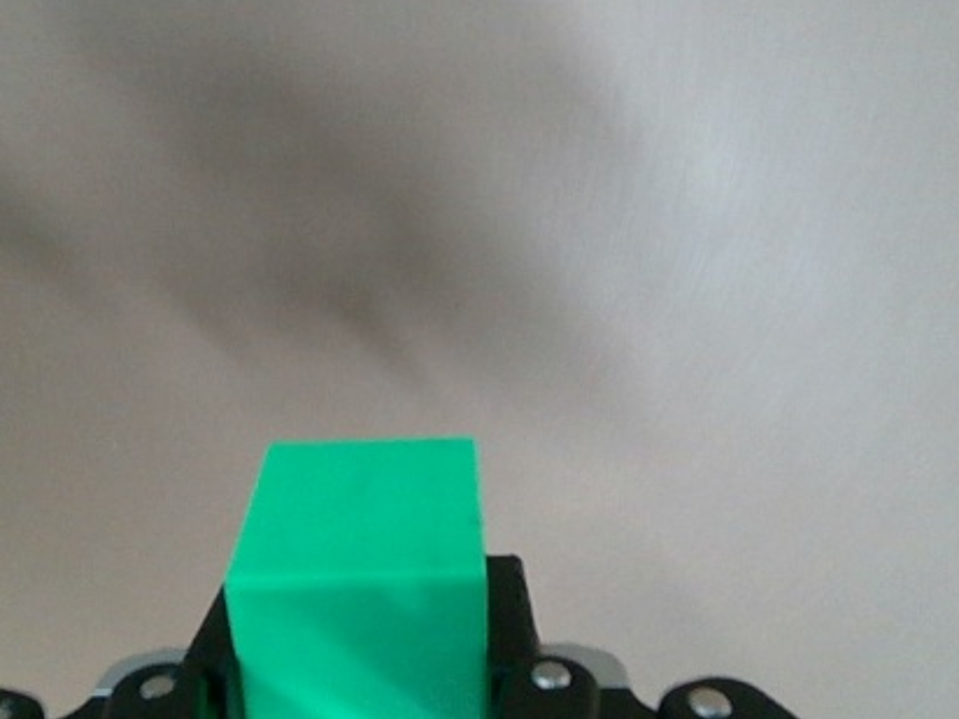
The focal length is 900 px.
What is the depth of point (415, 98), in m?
0.227
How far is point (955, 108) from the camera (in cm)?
21.2
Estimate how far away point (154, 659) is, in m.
0.125
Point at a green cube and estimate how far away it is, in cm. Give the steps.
Pixel: (361, 606)
Edge pixels: (227, 606), (487, 600)
Apparent size = √((487 − 227)² + (606 − 600)²) = 260 px
Real size ≈ 3.6 cm
Depth = focal length × real size / apparent size = 900 × 3.6 / 260 = 12.5 cm
